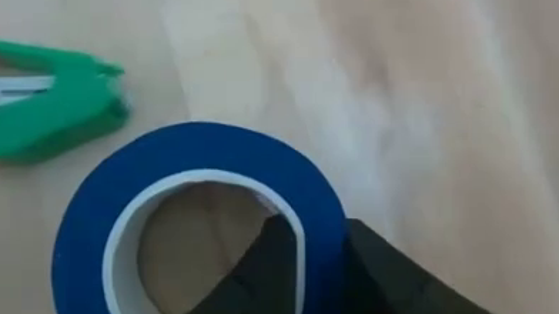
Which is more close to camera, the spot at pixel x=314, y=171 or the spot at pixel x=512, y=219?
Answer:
spot at pixel x=314, y=171
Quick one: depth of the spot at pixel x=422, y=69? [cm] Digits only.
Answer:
12.6
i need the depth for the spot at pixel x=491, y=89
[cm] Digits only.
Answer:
12.6
